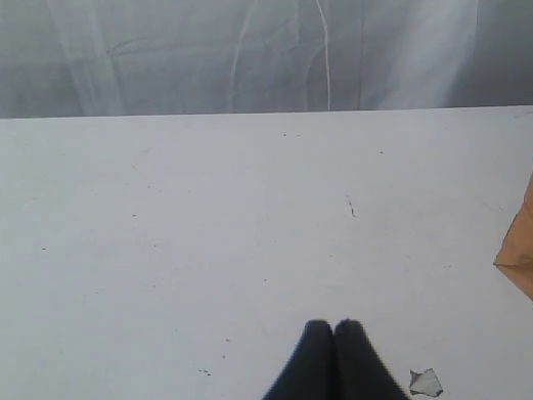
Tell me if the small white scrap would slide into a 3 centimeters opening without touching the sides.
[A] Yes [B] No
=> A
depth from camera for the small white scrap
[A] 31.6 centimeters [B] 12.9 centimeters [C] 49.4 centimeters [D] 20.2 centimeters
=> A
